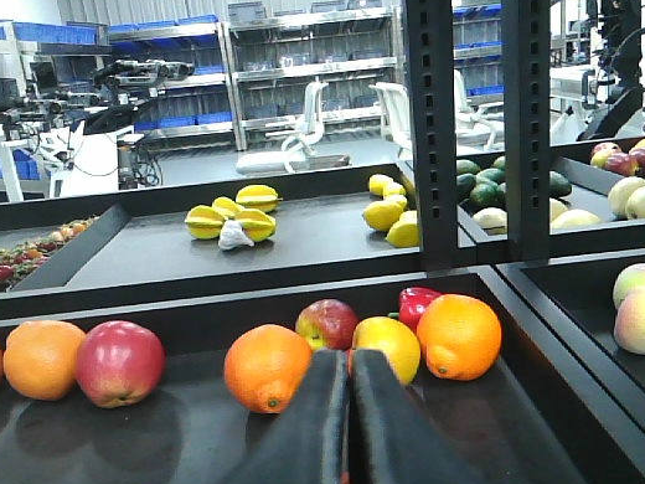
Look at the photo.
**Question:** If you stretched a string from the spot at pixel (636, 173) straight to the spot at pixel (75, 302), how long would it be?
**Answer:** About 48.3 inches

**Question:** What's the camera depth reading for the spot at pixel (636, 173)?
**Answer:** About 55.7 inches

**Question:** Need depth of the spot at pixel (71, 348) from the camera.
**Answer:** About 29.2 inches

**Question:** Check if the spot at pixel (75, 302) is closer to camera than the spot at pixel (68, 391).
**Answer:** No

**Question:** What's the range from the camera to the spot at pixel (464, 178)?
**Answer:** About 52.5 inches

